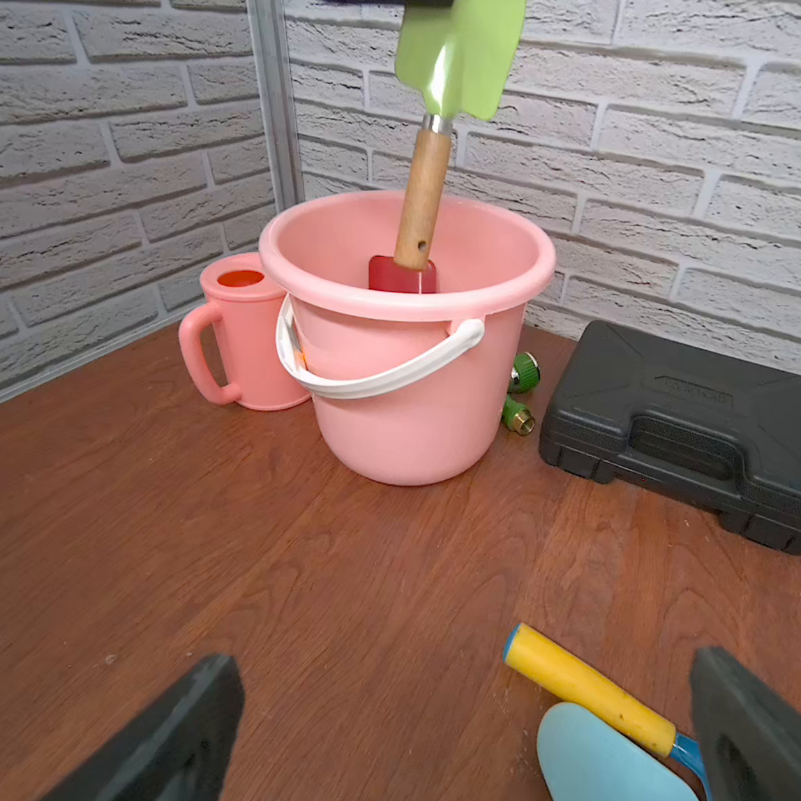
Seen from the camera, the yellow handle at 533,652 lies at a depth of 0.29 m.
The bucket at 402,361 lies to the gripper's left.
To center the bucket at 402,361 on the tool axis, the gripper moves 0.05 m to the left and 0.03 m down.
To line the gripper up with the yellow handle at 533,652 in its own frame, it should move 0.04 m to the right and 0.17 m down.
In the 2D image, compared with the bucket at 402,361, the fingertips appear lower.
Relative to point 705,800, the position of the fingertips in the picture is higher.
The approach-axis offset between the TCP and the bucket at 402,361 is 0.24 m.
